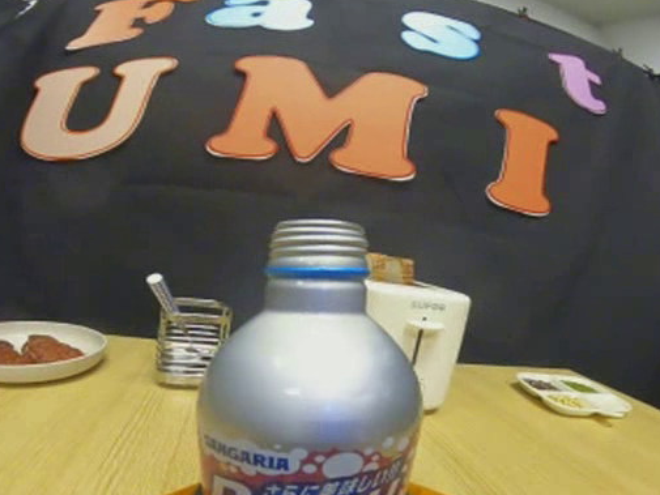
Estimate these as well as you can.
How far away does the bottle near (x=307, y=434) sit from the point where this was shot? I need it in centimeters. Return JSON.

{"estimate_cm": 9.2}

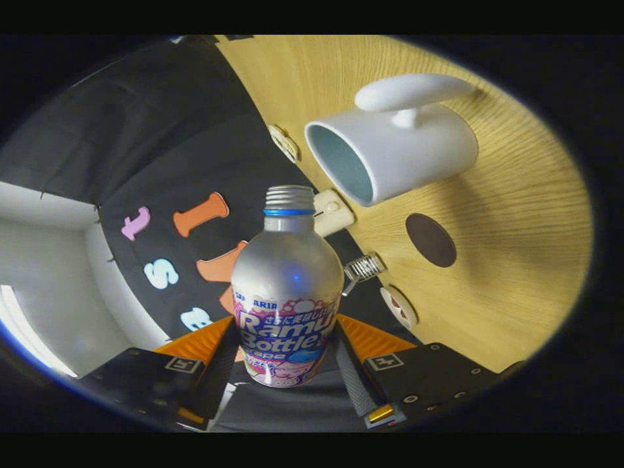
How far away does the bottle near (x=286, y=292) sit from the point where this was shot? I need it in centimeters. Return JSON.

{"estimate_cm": 9.7}

